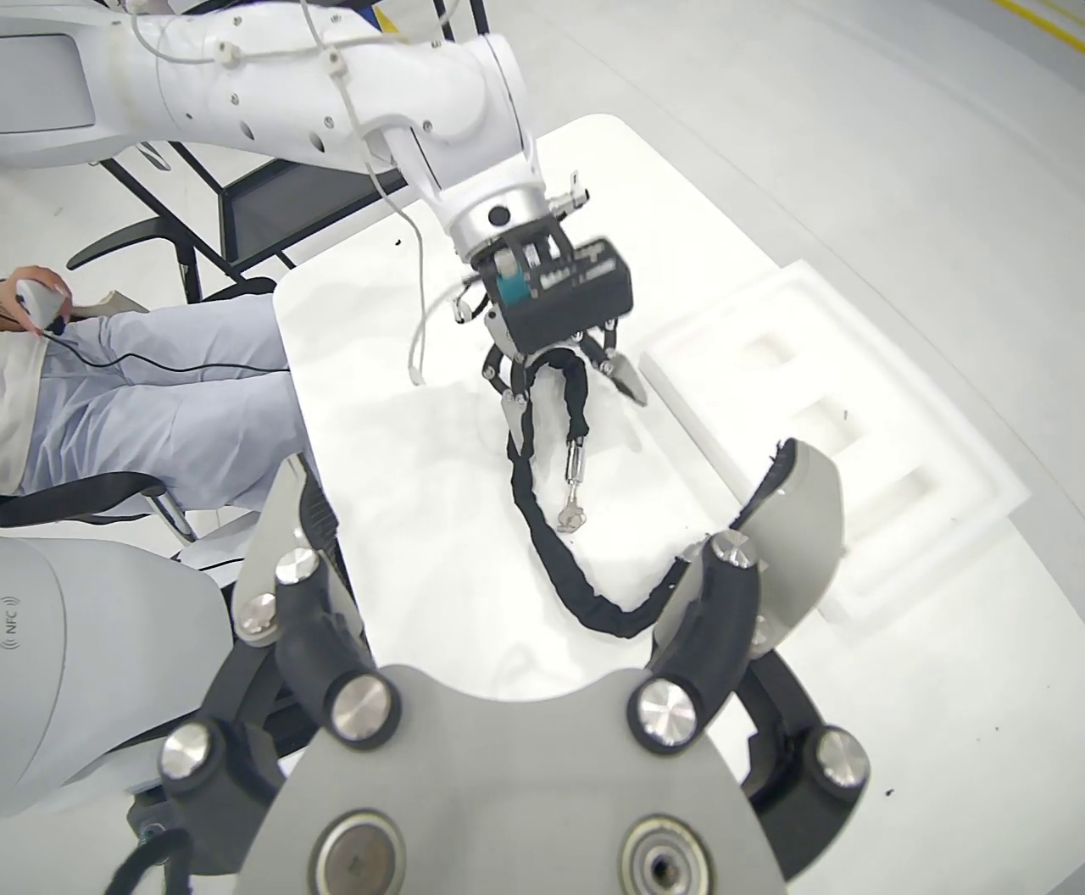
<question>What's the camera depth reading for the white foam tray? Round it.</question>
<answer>Approximately 40 cm.</answer>
